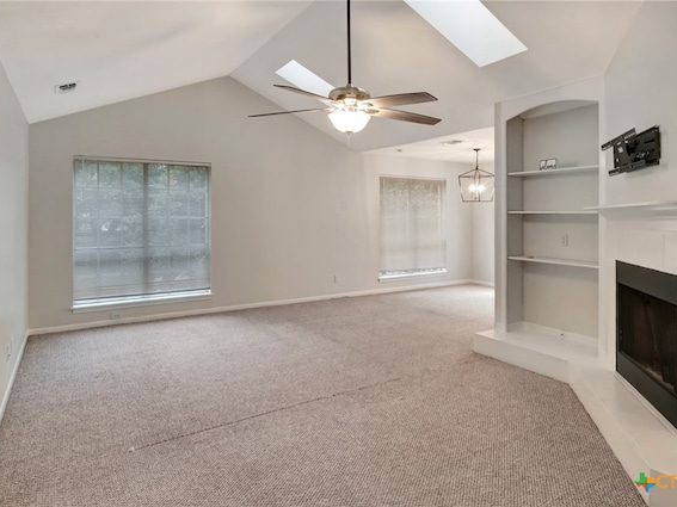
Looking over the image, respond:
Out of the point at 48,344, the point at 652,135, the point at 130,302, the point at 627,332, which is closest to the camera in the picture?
the point at 652,135

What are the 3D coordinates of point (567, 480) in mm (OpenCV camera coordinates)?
(1135, 1122, 2101)

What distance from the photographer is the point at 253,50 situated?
16.9 feet

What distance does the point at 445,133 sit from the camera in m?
5.51

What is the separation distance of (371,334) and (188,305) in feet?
8.84

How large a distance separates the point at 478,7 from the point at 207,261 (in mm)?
4537

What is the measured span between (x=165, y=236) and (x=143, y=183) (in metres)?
0.74

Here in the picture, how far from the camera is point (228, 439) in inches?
102

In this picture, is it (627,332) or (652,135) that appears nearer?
(652,135)

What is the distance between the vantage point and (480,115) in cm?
474

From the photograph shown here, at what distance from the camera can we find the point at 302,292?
23.0 ft

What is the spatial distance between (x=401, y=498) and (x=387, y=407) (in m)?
1.00

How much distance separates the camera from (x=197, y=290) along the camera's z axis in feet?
20.2

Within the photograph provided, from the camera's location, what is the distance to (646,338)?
268 centimetres

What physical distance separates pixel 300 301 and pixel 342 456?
4.63 metres

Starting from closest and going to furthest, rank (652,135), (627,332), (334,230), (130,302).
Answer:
(652,135), (627,332), (130,302), (334,230)

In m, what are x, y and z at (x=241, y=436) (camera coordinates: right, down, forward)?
(-0.58, 1.10, 2.64)

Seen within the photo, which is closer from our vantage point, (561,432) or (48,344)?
(561,432)

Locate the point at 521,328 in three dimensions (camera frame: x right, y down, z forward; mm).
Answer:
(1897, 780, 4424)

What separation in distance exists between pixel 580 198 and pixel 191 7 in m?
3.67

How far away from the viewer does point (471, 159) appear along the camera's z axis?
7.99 meters

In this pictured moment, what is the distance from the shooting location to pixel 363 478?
2163mm

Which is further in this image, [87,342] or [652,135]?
[87,342]
